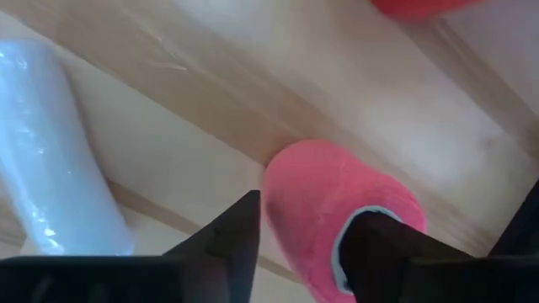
- From the camera's view, is the gripper positioned to the right of the white tube at (x=59, y=160)? Yes or no?
- yes
- Moving the white tube at (x=59, y=160) toward the pink tape roll at (x=337, y=194): is that a move to the left or to the right in this view?
- right
